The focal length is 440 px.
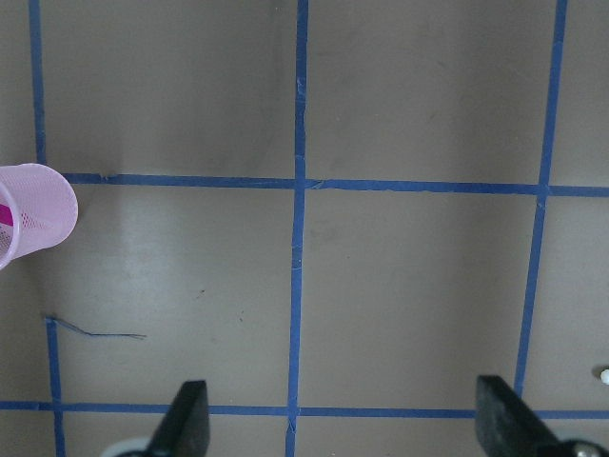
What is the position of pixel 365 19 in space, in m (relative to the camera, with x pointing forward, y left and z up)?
(0.403, -0.051, 0.189)

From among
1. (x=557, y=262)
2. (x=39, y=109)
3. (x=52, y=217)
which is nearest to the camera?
(x=52, y=217)

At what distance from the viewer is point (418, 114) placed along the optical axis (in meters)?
0.418

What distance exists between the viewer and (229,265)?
439 mm

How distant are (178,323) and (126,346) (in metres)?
0.060

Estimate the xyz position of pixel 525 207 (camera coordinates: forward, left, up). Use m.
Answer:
(0.434, -0.213, 0.018)

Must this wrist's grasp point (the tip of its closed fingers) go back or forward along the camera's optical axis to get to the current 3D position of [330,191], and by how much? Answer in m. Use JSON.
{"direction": "forward", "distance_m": 0.269}

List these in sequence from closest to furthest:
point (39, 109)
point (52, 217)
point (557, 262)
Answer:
point (52, 217) < point (39, 109) < point (557, 262)

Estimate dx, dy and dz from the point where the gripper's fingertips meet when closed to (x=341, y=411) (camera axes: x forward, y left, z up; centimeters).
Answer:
(30.8, -2.2, -13.8)

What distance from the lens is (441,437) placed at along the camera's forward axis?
475 millimetres

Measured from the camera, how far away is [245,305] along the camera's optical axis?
44.6cm

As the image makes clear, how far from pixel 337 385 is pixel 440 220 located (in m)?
0.201

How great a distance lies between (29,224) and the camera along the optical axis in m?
0.347

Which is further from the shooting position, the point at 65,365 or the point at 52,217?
the point at 65,365

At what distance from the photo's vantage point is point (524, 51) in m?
0.409

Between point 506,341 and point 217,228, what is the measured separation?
0.320m

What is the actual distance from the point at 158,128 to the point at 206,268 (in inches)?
5.64

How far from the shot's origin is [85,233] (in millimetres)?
431

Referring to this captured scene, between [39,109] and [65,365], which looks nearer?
[39,109]

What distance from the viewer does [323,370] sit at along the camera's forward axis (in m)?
0.459

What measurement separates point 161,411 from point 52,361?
123 mm

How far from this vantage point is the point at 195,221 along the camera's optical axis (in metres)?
0.431

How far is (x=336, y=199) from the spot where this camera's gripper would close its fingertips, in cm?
28.4

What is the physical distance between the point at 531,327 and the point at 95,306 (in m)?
0.447

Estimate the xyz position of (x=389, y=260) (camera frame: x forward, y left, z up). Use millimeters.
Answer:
(441, -80, -35)

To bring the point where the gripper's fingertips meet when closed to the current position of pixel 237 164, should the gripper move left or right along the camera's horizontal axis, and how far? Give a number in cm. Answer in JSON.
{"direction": "left", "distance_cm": 8.1}

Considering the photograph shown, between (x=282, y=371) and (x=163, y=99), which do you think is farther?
(x=282, y=371)
